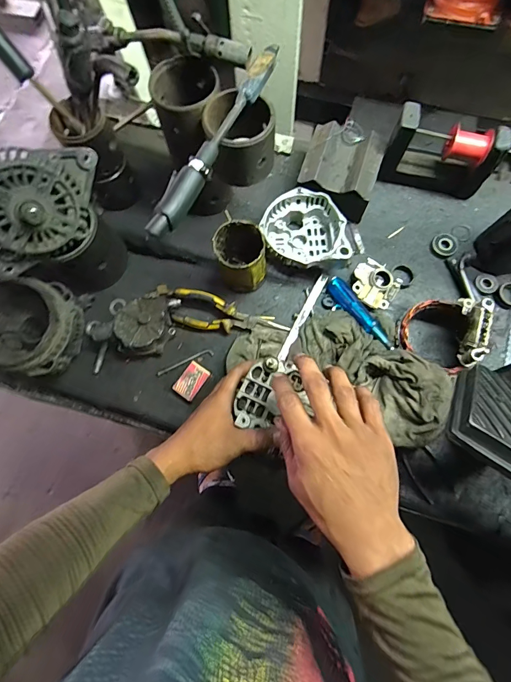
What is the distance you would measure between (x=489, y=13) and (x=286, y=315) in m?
0.621

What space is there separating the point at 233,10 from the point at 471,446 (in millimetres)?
761

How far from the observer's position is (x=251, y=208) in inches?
26.47

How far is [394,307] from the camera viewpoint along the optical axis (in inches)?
24.17

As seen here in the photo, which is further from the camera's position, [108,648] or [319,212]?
[319,212]

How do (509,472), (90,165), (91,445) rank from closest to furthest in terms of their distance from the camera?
(509,472)
(90,165)
(91,445)

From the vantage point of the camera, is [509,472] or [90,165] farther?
[90,165]

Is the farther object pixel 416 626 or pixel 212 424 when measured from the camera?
pixel 212 424

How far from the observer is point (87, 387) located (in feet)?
2.025

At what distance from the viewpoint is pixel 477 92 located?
2.030 m

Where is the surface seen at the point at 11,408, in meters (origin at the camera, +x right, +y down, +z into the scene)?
(-0.923, 0.247, 1.438)

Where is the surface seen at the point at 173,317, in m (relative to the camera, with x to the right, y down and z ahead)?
(-0.133, -0.041, 0.609)

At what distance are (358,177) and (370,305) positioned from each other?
0.664 feet

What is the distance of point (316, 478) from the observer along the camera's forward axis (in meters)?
0.315

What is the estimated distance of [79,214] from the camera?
1.622 ft

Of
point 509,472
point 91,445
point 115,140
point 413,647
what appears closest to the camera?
point 413,647

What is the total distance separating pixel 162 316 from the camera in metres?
0.577

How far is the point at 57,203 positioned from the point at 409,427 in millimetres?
554

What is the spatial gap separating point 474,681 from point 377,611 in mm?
72

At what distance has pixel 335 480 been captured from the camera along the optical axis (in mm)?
310

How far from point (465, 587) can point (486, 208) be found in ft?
4.467

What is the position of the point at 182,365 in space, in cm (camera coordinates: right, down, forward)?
(-11.8, 3.7, 61.0)

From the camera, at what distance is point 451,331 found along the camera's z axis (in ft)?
1.980
